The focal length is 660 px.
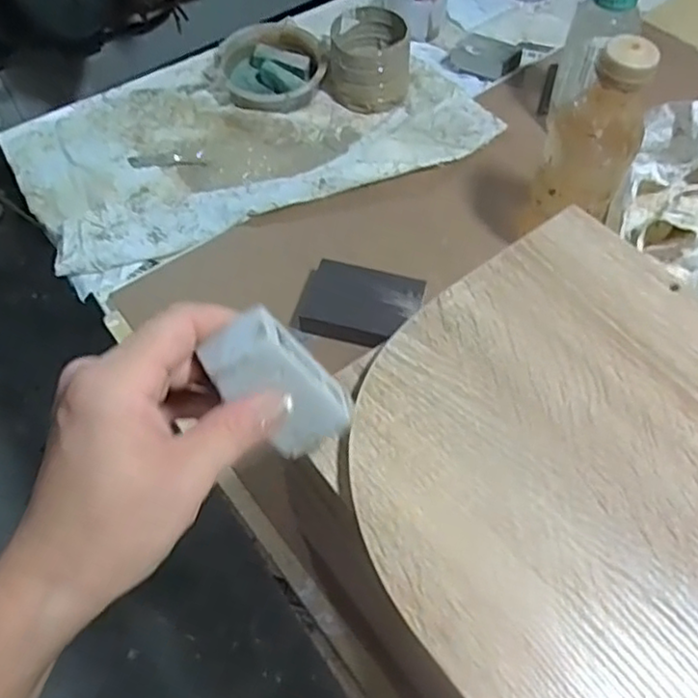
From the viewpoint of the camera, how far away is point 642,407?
0.323 m

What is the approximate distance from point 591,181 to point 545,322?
0.230 meters

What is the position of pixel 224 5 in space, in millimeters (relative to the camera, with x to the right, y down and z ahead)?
(-322, -887, 1711)

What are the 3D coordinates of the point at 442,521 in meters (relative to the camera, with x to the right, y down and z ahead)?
(0.042, 0.077, 0.295)

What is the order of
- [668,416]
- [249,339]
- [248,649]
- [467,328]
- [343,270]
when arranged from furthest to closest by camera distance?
[248,649], [343,270], [467,328], [668,416], [249,339]

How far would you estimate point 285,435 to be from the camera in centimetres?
29.3

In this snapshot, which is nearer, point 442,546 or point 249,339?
point 249,339

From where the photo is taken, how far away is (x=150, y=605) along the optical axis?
1.295 m

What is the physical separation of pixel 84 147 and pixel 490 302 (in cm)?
58.4

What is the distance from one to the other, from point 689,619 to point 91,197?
25.80 inches

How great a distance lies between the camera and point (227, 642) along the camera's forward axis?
128.2cm

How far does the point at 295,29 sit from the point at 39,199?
14.34 inches

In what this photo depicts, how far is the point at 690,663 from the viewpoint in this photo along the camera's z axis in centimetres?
26.1

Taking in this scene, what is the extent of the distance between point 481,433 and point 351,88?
57.2 centimetres

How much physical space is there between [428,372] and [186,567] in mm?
1133

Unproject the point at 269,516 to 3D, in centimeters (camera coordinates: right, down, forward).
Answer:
(-6.1, 12.8, 50.6)

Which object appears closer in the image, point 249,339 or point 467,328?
point 249,339

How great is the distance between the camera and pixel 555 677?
10.29 inches

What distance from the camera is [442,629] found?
271 mm

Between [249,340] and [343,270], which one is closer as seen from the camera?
[249,340]

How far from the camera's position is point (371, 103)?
30.69 inches

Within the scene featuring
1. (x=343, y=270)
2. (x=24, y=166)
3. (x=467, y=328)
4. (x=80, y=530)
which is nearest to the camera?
(x=80, y=530)

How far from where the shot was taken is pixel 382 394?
332mm
